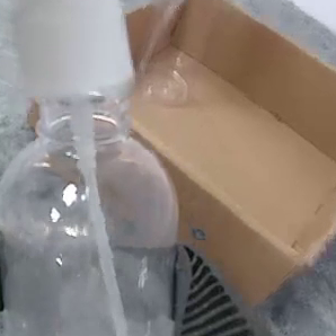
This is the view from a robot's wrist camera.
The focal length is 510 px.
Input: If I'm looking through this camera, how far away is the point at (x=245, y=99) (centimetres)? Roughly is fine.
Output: Roughly 45 cm from the viewpoint.
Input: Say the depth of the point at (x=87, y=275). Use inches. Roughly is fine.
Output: Estimated at 4 in.
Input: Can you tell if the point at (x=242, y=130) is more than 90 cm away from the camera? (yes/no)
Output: no
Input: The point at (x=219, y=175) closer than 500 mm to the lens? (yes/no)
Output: yes
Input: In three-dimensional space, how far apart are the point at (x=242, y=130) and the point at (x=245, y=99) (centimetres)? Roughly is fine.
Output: That's roughly 4 cm.
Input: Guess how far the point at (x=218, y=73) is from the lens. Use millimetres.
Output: I'd say 461 mm.
